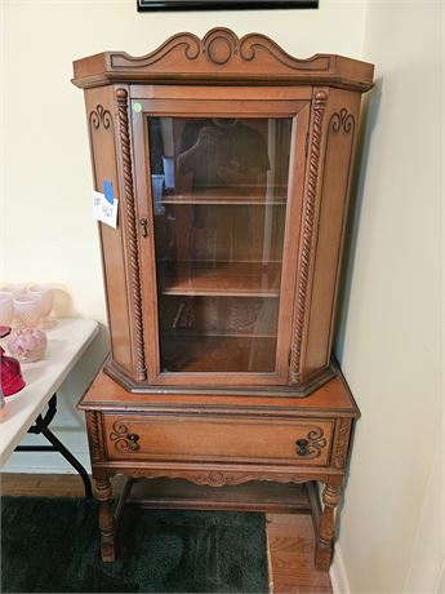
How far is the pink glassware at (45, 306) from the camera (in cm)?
138.3
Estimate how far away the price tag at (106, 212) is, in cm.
104.4
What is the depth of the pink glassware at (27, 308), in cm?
130.2
